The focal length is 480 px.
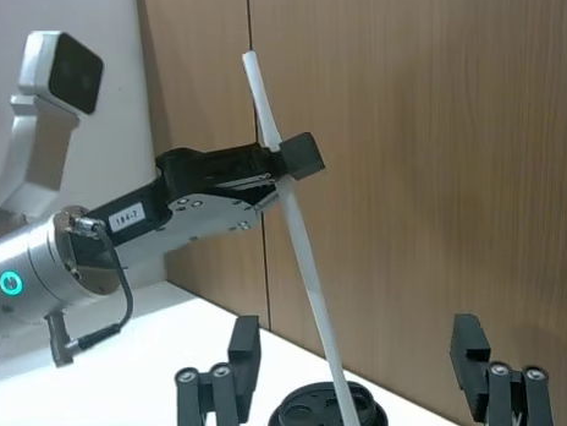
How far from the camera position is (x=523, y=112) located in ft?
1.232

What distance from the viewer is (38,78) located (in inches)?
11.84

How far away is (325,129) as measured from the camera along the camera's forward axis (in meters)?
0.568

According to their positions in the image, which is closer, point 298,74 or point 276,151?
point 276,151

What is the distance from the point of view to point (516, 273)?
15.76 inches

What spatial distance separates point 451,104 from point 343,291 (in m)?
0.264

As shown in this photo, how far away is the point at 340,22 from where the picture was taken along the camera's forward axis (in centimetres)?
52.4

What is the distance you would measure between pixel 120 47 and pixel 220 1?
292 mm

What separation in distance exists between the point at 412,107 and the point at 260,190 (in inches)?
10.02

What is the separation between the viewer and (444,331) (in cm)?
47.3

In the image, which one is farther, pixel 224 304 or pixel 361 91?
pixel 224 304

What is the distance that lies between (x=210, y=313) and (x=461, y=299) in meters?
0.478

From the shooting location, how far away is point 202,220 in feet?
0.887

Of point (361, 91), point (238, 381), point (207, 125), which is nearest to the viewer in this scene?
point (238, 381)

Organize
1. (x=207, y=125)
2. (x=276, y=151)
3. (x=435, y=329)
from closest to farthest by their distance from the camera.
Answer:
(x=276, y=151)
(x=435, y=329)
(x=207, y=125)

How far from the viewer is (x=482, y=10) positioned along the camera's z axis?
15.42 inches

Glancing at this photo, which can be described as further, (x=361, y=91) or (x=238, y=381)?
(x=361, y=91)

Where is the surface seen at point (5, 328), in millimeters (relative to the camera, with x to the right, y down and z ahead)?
(-161, 68, 291)

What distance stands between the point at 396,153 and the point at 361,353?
0.252m

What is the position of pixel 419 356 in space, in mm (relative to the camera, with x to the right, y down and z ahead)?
(148, 156, 504)

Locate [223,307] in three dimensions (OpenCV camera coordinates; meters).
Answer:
(-0.104, 0.166, 0.847)

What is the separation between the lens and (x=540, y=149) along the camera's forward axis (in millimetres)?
369

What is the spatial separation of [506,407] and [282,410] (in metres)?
0.244
